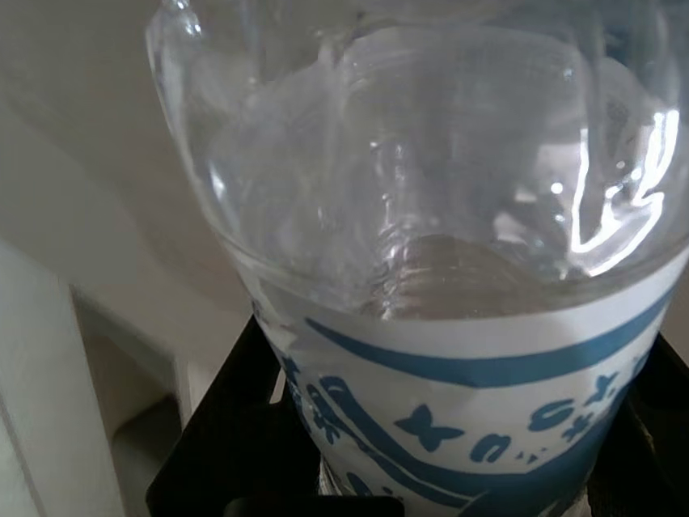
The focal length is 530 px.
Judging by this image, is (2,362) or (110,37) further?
(2,362)

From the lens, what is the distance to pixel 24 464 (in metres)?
0.786

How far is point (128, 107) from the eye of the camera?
25.0cm

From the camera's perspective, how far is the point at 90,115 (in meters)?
0.273

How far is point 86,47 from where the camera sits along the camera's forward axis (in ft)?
0.822

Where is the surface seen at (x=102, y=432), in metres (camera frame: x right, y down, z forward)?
(-0.378, 0.274, 0.855)

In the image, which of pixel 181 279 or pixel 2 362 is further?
pixel 2 362

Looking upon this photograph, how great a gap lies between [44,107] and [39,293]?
48.0 centimetres

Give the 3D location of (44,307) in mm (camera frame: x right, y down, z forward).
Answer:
(-385, 63, 714)

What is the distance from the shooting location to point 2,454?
2.530ft

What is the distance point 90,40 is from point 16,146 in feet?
0.438

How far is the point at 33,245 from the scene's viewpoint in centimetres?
39.6

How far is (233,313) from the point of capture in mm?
278

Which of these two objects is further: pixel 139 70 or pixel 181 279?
pixel 181 279

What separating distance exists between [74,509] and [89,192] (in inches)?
29.67

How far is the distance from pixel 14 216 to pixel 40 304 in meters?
0.362

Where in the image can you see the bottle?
[460, 239]

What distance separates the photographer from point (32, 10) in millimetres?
265
